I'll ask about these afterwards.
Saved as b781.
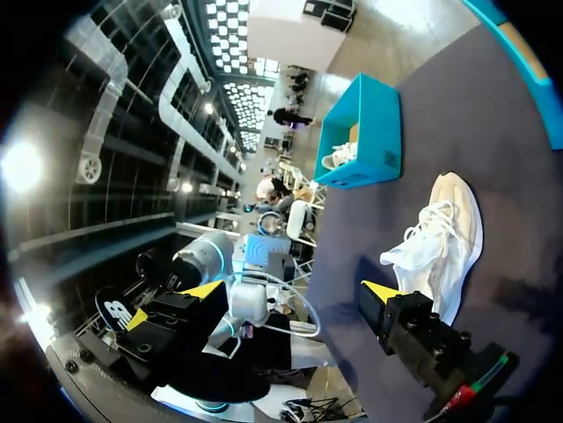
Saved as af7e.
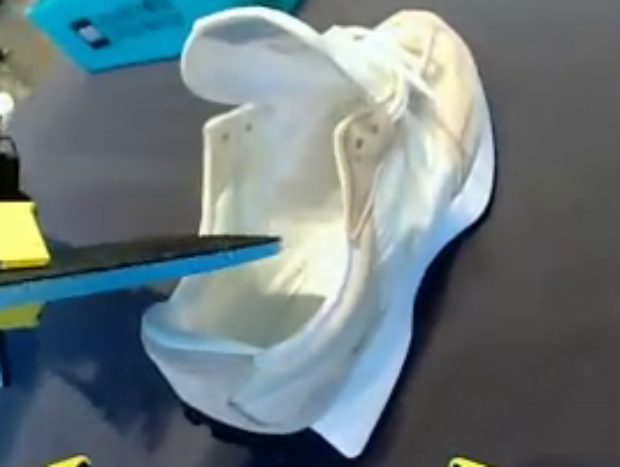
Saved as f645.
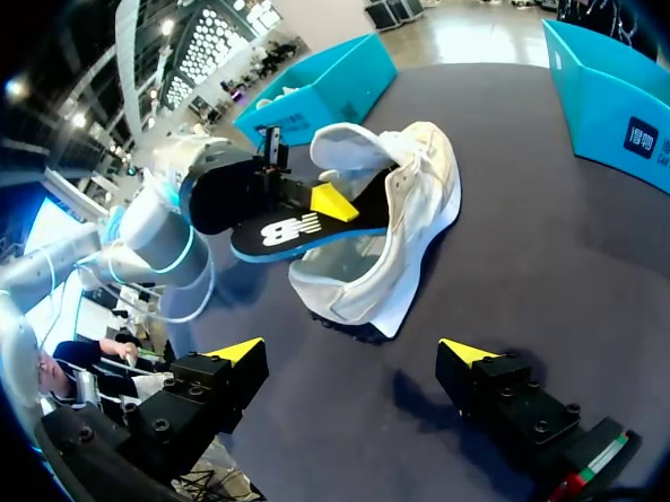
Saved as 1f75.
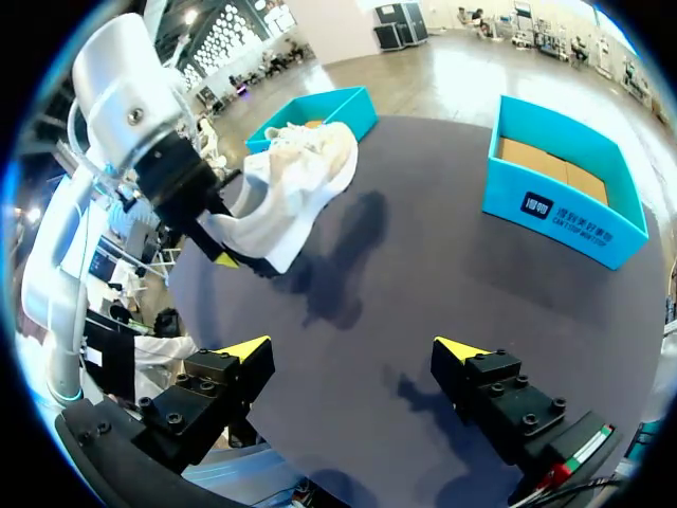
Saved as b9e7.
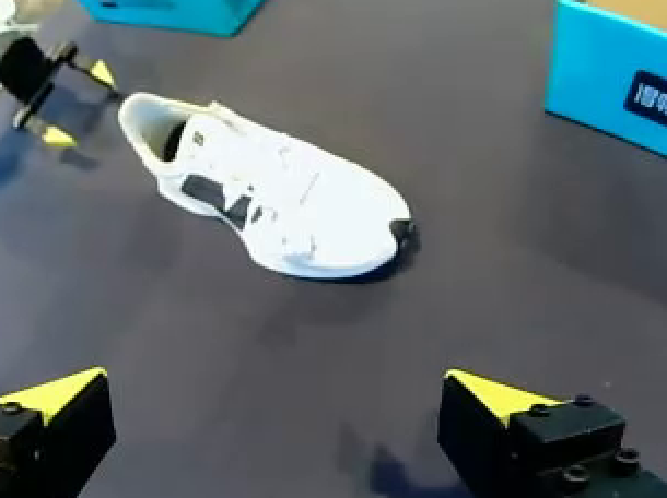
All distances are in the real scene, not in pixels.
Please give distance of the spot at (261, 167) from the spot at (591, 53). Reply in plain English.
Roughly 1.0 feet.
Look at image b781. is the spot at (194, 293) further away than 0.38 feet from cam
no
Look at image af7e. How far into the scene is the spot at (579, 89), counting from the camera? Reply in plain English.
Around 0.9 feet.
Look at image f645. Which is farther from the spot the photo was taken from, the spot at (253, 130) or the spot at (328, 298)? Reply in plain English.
Probably the spot at (253, 130).
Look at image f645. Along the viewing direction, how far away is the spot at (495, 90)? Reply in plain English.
Roughly 1.0 feet from the viewpoint.
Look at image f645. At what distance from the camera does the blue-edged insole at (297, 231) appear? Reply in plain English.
Maybe 0.6 feet.
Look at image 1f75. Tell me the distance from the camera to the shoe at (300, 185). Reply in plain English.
The camera is 0.9 feet from the shoe at (300, 185).
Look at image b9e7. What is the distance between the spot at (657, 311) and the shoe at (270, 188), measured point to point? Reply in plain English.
1.2 feet
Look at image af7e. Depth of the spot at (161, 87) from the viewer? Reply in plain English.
Estimated at 1.7 feet.
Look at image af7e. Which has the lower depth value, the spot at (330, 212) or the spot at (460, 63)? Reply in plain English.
It looks like the spot at (330, 212) is nearer.
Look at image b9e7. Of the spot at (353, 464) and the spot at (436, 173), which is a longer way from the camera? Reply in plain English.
The spot at (436, 173), by depth.
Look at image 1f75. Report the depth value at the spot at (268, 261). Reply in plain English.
Its depth is about 0.9 feet.
